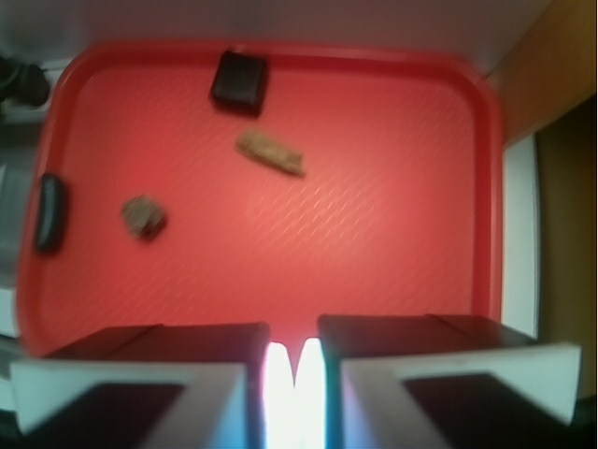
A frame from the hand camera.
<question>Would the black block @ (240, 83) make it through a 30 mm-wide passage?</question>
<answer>No.</answer>
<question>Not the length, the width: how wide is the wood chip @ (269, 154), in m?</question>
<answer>Approximately 0.023 m.</answer>
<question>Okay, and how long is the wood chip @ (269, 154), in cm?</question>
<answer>Approximately 6.6 cm.</answer>
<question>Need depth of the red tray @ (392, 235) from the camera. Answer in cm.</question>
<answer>Approximately 26.1 cm.</answer>
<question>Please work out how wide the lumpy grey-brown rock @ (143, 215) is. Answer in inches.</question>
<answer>Approximately 1.5 in.</answer>
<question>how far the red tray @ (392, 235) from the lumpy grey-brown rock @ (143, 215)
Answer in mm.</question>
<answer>Approximately 208 mm.</answer>
